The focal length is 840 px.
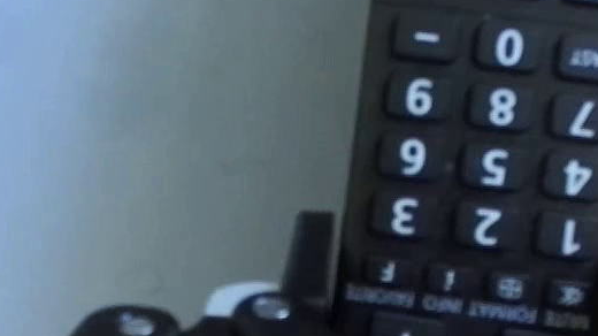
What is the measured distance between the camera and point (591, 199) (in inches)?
5.98

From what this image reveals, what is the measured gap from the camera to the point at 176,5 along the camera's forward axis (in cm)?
46.8

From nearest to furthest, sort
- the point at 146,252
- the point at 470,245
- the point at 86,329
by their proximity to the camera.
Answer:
the point at 86,329
the point at 470,245
the point at 146,252

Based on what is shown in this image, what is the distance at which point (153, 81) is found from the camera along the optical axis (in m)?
0.466

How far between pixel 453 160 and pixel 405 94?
15 millimetres

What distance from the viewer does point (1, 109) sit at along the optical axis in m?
0.445

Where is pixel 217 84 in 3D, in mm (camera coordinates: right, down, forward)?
(-46, -47, 476)

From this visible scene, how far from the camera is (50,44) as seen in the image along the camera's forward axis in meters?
0.450

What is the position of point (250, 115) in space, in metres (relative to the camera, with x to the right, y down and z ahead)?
(-0.028, -0.030, 0.481)

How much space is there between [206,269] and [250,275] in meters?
0.025

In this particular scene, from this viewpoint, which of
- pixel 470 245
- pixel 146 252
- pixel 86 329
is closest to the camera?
pixel 86 329

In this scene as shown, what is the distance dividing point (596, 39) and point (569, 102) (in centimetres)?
1.2

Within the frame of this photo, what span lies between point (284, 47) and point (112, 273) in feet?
0.523

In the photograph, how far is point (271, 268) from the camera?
0.486m

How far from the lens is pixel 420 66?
0.506ft

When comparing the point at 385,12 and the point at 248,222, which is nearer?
the point at 385,12

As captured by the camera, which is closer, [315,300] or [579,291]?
[315,300]

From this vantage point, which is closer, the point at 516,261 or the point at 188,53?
the point at 516,261

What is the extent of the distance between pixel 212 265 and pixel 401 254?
333mm

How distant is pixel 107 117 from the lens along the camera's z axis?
0.460 metres

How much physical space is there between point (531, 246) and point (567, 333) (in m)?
0.017

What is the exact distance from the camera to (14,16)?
446mm

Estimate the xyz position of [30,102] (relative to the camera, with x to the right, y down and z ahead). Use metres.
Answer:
(-0.143, -0.034, 0.449)
